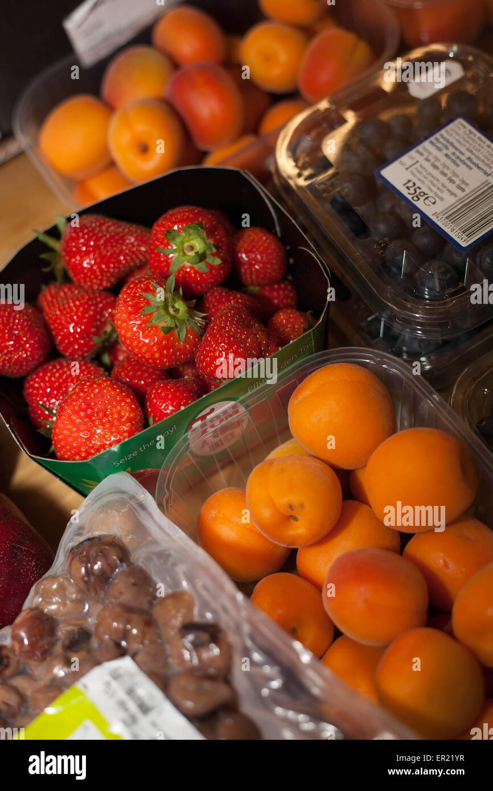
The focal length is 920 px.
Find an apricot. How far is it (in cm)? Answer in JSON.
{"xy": [430, 683], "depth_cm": 30.9}
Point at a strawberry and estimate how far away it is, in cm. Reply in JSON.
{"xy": [97, 250], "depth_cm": 43.3}
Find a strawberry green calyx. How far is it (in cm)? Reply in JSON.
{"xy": [172, 310], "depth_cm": 39.5}
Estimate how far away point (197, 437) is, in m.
0.385
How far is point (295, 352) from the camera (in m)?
0.393
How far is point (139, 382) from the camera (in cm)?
42.3
